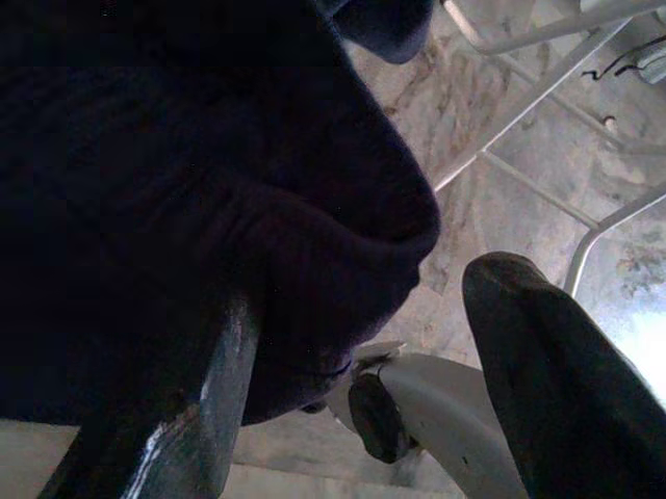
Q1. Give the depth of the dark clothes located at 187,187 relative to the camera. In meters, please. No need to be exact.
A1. 0.10 meters

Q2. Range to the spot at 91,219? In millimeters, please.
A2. 101 millimeters

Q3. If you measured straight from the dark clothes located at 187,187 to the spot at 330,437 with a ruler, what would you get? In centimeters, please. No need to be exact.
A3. 74 centimeters

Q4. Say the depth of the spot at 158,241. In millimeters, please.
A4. 102 millimeters

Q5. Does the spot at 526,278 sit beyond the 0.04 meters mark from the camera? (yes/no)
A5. yes

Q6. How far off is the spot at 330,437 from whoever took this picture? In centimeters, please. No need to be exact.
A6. 75 centimeters

